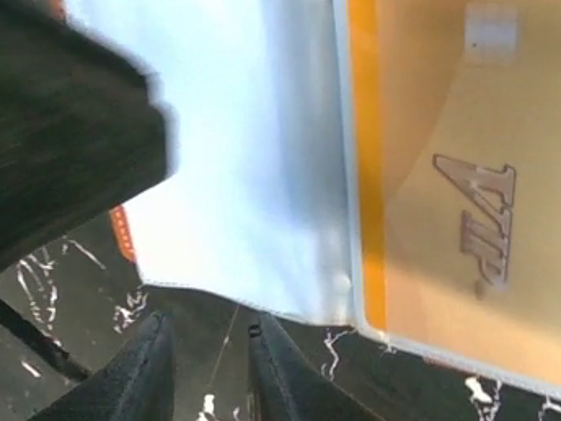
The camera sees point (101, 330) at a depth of 10.7 in.
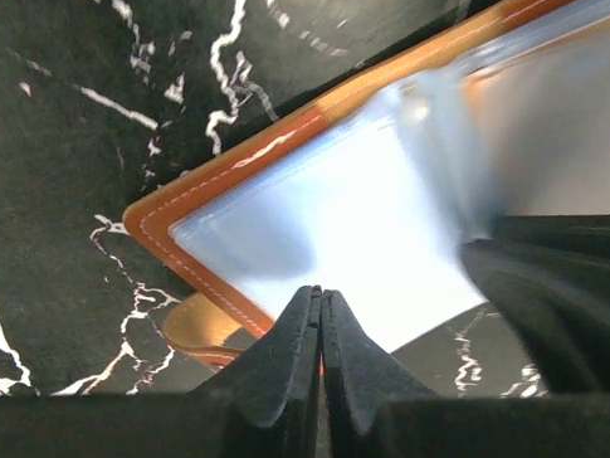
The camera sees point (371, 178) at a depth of 5.6 in.
